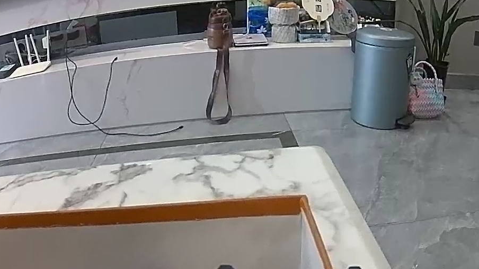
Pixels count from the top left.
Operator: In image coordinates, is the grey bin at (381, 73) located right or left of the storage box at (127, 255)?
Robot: Right.
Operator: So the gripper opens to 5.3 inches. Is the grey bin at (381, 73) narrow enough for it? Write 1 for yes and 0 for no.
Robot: 0
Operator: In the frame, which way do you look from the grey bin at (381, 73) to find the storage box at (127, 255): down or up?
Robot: Down.
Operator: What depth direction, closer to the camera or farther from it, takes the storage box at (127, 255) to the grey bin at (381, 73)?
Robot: Farther.
